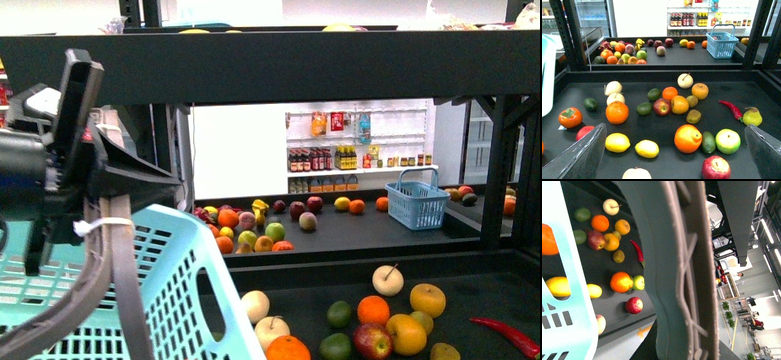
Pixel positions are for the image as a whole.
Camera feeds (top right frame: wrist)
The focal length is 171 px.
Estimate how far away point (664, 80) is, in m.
1.05
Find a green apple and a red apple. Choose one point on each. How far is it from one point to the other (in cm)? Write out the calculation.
Green apple: at (727, 140), depth ≈ 57.9 cm
Red apple: at (715, 170), depth ≈ 47.9 cm
Offset across the image ≈ 9.3 cm
Depth offset = 57.9 - 47.9 = 10.0 cm
Total distance = sqrt(offset across the image^2 + depth offset^2) = sqrt(9.3^2 + 10.0^2) = 13.7 cm
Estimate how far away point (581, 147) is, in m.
0.08
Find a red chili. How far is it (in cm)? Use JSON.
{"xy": [731, 109], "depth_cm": 80.0}
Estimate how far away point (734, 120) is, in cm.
74.4
